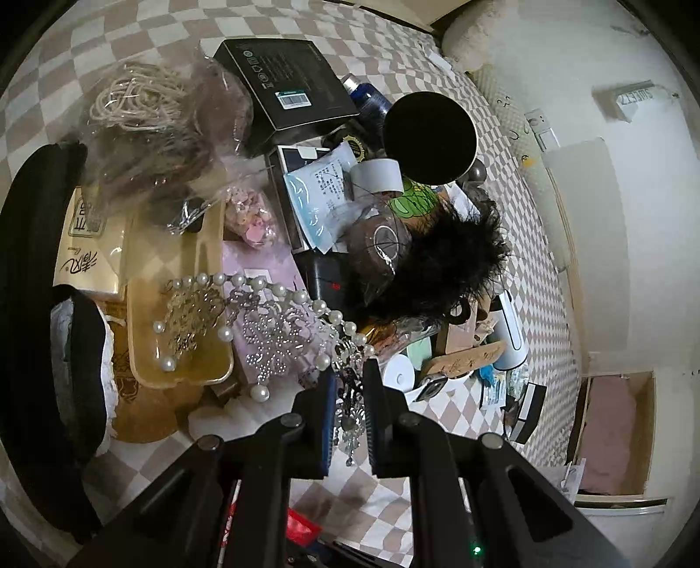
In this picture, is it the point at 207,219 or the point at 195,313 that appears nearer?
the point at 195,313

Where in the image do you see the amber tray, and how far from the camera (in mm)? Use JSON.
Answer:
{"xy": [175, 271], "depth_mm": 139}

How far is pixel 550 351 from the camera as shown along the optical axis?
2.354 feet

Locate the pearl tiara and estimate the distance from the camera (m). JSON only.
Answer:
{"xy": [263, 323], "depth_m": 0.120}

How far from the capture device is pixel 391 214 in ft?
0.708

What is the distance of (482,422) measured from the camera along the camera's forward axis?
38.0cm

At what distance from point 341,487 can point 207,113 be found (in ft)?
1.012

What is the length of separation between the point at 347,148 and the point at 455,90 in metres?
0.548

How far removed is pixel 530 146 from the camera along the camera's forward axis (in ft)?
2.253

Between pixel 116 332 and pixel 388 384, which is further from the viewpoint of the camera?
pixel 388 384

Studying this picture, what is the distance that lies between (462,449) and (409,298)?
140 millimetres

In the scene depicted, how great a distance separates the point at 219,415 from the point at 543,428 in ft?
3.282

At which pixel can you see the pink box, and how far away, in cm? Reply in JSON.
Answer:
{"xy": [258, 267], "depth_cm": 16.9}

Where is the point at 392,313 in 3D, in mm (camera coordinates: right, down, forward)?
(35, 11, 204)

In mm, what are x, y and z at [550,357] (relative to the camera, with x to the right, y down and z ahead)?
(700, 198, 714)

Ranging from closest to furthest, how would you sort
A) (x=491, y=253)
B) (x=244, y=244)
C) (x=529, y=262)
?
(x=244, y=244), (x=491, y=253), (x=529, y=262)

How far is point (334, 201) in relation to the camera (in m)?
0.204

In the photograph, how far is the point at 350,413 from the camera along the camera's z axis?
0.121 meters

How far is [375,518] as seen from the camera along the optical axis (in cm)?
22.3

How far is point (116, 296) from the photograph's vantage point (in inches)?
3.82
